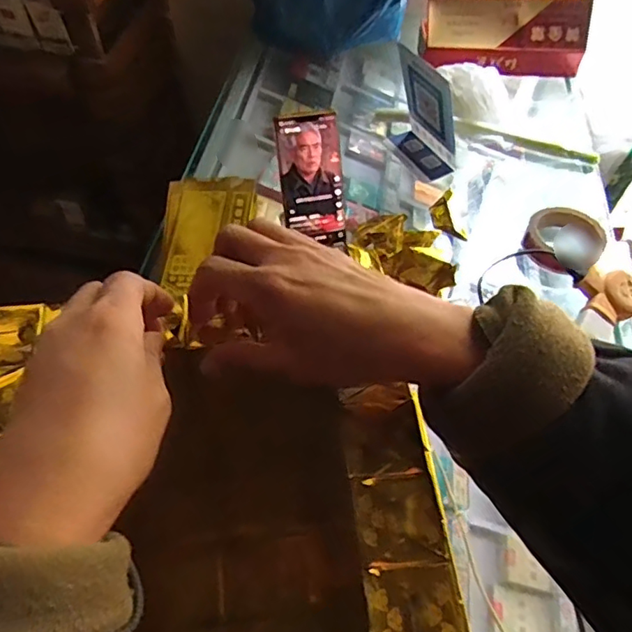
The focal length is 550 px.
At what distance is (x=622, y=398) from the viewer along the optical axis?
0.251 metres

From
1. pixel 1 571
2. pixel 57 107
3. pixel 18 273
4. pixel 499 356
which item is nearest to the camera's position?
pixel 1 571

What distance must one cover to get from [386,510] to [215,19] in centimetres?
115.0

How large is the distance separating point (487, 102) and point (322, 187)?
369 mm

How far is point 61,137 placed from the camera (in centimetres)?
115.4

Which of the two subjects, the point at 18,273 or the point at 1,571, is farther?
the point at 18,273

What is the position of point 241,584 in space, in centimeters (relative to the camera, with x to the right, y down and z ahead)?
(-6.6, 23.8, 49.0)

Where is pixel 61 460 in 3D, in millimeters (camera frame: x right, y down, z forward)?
(-91, 52, 199)

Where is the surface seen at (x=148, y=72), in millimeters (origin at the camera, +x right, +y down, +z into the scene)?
(-342, -497, 1129)

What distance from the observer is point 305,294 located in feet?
0.901

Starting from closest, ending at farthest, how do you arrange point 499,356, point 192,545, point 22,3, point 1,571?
1. point 1,571
2. point 499,356
3. point 192,545
4. point 22,3

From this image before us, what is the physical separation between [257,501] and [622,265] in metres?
0.836

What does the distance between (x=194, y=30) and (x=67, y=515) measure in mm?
1209

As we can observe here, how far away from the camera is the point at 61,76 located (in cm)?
100.3

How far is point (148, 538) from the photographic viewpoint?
475 millimetres

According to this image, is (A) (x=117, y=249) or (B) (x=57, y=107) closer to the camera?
(B) (x=57, y=107)

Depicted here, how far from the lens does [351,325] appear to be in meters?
0.272

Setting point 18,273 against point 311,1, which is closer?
point 311,1

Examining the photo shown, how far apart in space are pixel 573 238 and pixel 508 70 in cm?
41.9

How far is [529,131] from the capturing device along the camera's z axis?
1188 mm

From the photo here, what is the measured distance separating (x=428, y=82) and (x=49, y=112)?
791 millimetres

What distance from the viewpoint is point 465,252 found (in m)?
1.015

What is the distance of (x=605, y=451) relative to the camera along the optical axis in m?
0.251
